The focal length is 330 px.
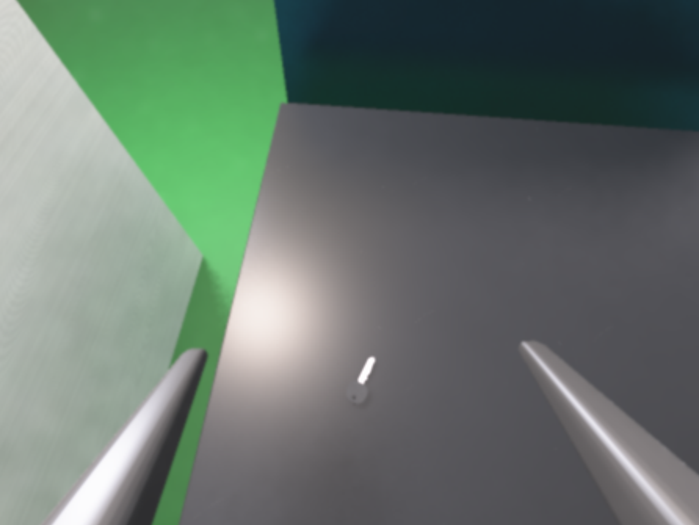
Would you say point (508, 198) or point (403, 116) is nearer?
point (508, 198)

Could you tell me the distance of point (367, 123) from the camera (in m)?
0.53

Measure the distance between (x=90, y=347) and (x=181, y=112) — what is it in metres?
1.15

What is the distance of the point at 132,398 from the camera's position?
0.77 m

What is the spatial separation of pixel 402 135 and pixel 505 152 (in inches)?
6.17

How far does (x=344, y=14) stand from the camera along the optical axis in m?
0.50

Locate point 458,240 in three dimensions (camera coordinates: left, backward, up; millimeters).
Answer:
(-141, -440, 29)

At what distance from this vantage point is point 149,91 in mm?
1450

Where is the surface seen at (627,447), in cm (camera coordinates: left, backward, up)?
(-5.4, -6.7, -3.6)

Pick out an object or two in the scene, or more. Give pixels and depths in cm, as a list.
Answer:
- key [359,386]: 34.8 cm

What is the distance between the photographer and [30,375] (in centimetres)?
49.9

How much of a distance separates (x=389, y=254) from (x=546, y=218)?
0.731 feet

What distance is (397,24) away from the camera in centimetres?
51.3

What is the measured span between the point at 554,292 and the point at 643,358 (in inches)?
4.27

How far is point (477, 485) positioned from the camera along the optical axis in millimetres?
318

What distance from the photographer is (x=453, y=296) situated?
15.89 inches

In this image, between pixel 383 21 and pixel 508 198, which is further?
pixel 383 21

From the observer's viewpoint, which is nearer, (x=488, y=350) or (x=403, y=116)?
(x=488, y=350)
